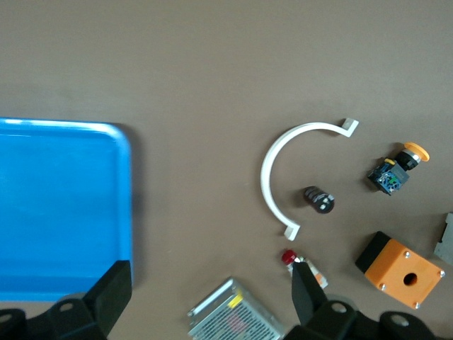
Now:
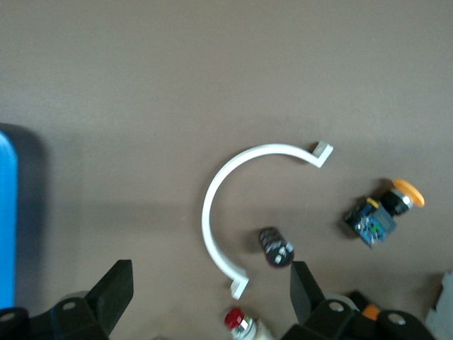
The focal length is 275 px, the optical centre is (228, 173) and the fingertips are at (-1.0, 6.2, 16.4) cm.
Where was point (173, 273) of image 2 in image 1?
[240, 226]
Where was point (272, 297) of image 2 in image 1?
[316, 241]
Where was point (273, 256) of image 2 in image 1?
[319, 204]
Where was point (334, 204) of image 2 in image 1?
[360, 165]
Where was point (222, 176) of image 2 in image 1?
[276, 151]
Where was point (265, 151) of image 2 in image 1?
[306, 128]
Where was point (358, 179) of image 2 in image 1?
[378, 144]
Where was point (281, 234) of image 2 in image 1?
[322, 190]
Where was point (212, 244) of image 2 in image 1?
[272, 201]
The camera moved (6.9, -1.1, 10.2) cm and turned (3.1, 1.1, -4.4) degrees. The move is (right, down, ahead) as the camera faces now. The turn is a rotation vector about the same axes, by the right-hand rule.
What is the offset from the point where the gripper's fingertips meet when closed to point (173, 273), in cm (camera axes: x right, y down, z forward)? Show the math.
Match in image 1: (240, 226)
Lens distortion: small
With the camera's turn undone = (240, 226) rotated by (-3.1, -1.1, 4.4) degrees = (230, 242)
Shift in x = 230 - 173 = 57 px
Pixels from centre = 230 - 228 = 2 px
Depth = (focal length * move right - pixels from centre * move ahead) / shift = (275 * 6.9 - 2 * 10.2) / 57 = (1897.5 - 20.4) / 57 = 1877.1 / 57 = 32.9 cm
Right of the camera = (x - centre x) * depth / focal length = (173 - 228) * 32.9 / 275 = -6.6 cm
Down from the camera = (y - centre y) * depth / focal length = (273 - 173) * 32.9 / 275 = 12.0 cm
Offset = (right, down, depth) - fingertips = (-6.6, 12.0, 32.9) - (-1.0, 6.2, 16.4) = (-5.6, 5.8, 16.5) cm
Between the fingers? no
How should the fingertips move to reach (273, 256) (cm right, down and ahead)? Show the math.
Match in image 1: (319, 204)
Lens distortion: small
With the camera's turn undone = (319, 204) rotated by (-3.1, -1.1, 4.4) degrees = (311, 226)
Shift in x = 311 - 273 = 38 px
Pixels from centre = 311 - 228 = 83 px
Depth = (focal length * move right - pixels from centre * move ahead) / shift = (275 * 6.9 - 83 * 10.2) / 38 = (1897.5 - 846.6) / 38 = 1050.9 / 38 = 27.7 cm
Right of the camera = (x - centre x) * depth / focal length = (273 - 228) * 27.7 / 275 = 4.5 cm
Down from the camera = (y - centre y) * depth / focal length = (256 - 173) * 27.7 / 275 = 8.4 cm
Offset = (right, down, depth) - fingertips = (4.5, 8.4, 27.7) - (-1.0, 6.2, 16.4) = (5.5, 2.2, 11.3) cm
Between the fingers? no
